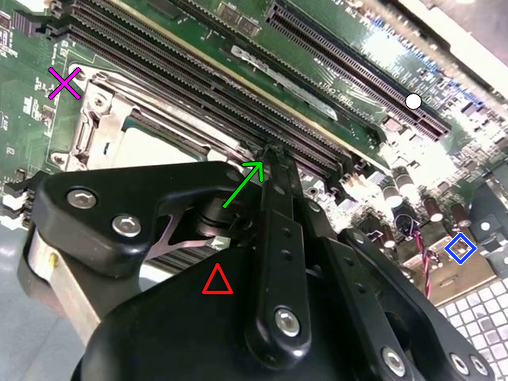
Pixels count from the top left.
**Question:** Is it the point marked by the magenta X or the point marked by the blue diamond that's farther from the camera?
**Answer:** point marked by the blue diamond

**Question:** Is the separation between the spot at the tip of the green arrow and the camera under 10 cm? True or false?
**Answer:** false

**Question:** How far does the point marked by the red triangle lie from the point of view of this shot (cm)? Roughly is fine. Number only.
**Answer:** 8

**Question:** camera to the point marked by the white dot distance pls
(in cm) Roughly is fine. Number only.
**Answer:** 13

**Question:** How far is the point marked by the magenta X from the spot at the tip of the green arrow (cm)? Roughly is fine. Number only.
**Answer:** 10

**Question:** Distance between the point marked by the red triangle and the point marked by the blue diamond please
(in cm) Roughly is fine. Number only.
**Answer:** 15

